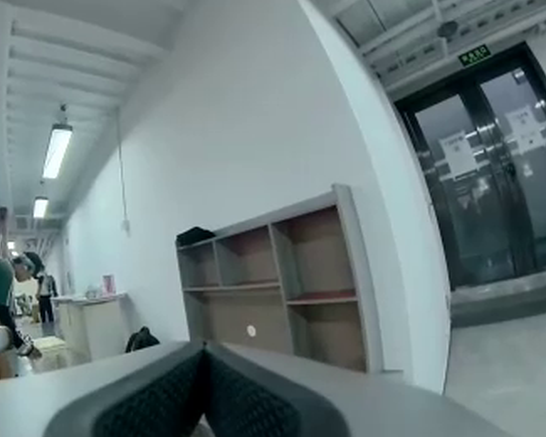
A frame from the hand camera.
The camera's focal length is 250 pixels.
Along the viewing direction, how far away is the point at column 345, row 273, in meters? About 0.848 m.
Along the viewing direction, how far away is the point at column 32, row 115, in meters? About 1.615 m.
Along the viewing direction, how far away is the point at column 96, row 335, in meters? About 1.436 m.
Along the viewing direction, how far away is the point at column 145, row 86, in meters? About 1.678 m.
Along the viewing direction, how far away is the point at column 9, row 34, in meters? About 0.793 m.
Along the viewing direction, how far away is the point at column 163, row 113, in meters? About 1.501 m.
